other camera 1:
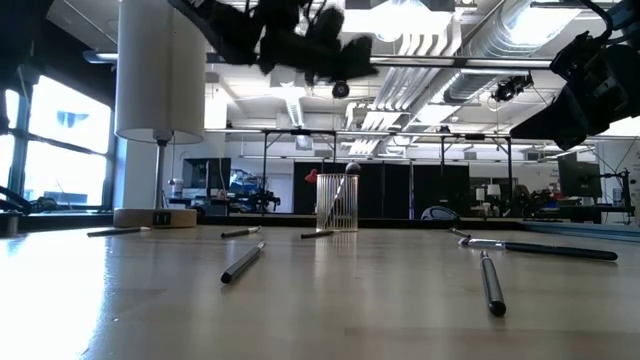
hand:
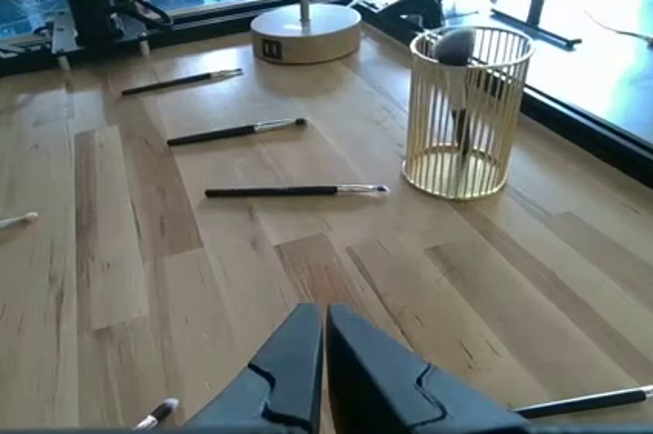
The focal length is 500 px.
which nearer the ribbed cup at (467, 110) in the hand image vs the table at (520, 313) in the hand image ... the table
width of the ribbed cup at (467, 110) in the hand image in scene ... 7.3 centimeters
